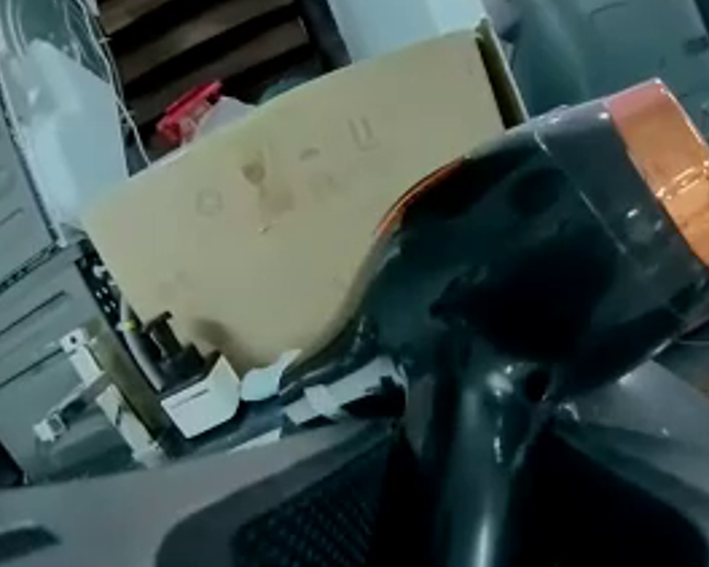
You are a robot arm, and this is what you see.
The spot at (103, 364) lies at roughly forty-eight centimetres from the camera.
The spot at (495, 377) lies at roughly ten centimetres from the camera.
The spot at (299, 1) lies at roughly one hundred seventy-four centimetres from the camera.
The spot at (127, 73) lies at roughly one hundred eighty-one centimetres from the camera.
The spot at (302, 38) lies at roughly one hundred ninety-five centimetres from the camera.
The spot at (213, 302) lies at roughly fifty centimetres from the camera.
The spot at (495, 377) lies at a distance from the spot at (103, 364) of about fifty-two centimetres.
